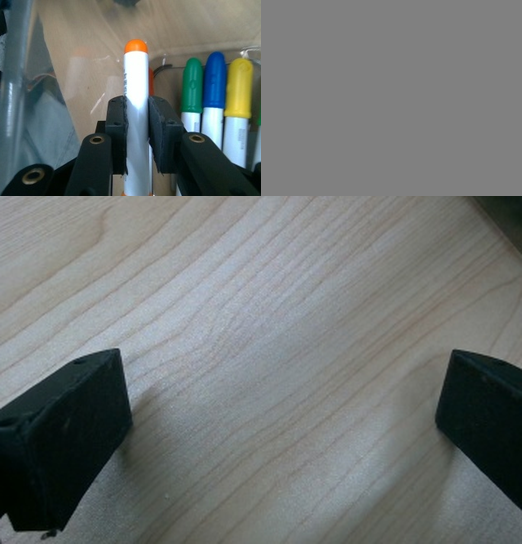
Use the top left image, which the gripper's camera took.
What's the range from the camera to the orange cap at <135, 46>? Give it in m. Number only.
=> 0.109
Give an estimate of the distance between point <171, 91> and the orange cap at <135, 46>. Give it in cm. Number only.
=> 7.5
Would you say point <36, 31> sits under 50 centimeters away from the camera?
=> yes
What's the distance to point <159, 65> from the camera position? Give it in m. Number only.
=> 0.177
